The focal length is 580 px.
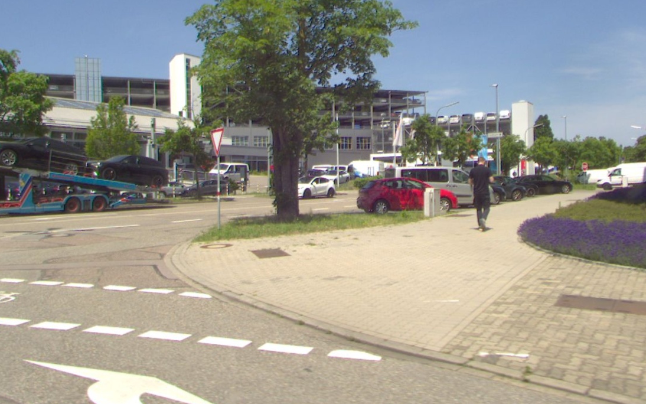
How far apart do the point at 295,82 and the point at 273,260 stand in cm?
975

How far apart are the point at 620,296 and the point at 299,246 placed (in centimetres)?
715

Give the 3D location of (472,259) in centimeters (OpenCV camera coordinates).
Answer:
(267, 99, 1043)

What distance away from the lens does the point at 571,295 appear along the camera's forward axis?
7.37 metres

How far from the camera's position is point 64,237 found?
16.1 metres

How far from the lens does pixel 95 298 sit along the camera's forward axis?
26.2 ft

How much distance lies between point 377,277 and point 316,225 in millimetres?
7548

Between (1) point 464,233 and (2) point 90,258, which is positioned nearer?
(2) point 90,258

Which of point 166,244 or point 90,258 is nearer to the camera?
point 90,258

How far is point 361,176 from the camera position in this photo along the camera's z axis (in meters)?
68.6

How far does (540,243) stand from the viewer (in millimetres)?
10939

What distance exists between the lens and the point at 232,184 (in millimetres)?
47449

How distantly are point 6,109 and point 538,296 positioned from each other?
90.5ft

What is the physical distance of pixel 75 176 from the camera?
27098 millimetres

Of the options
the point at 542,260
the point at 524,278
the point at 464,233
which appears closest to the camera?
the point at 524,278

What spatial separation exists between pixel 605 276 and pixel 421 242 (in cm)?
487

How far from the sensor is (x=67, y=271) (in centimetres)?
1040

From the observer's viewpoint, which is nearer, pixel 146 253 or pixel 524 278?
pixel 524 278

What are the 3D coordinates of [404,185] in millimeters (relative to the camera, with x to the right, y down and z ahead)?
(3218, -657, 22873)

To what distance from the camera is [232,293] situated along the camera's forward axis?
28.2 feet

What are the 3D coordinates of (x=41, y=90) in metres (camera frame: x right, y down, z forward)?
(-13.59, -5.16, 27.78)

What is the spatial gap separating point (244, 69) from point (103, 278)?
27.2 feet

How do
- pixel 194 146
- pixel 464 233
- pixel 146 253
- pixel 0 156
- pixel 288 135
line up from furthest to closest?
1. pixel 194 146
2. pixel 0 156
3. pixel 288 135
4. pixel 464 233
5. pixel 146 253
